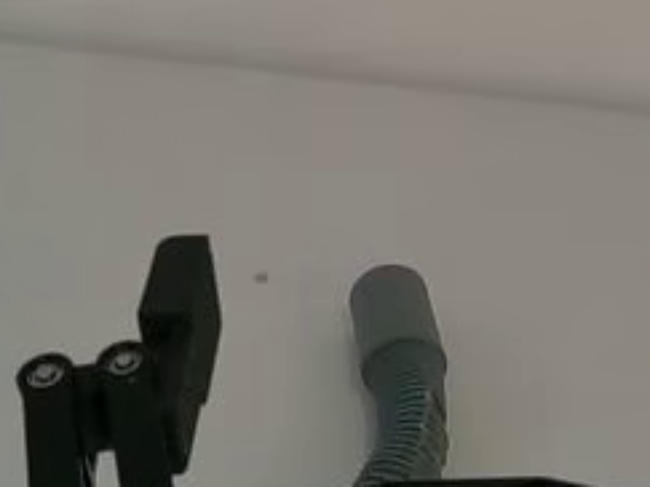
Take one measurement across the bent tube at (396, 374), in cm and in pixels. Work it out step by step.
True size ≈ 2.6 cm
Edge pixels: (360, 376), (445, 372)
Size in the image = sqrt((445 - 360)^2 + (376 - 372)^2) = 85 px
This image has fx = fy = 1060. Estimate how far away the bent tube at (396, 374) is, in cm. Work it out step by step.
Distance = focal length * true size / size in the image = 1060 * 2.6 / 85 = 32.4 cm
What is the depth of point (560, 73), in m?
0.492
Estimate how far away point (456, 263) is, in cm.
39.6
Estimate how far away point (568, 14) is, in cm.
47.4
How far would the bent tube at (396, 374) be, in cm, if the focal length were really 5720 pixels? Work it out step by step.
Distance = focal length * true size / size in the image = 5720 * 2.6 / 85 = 175.0 cm
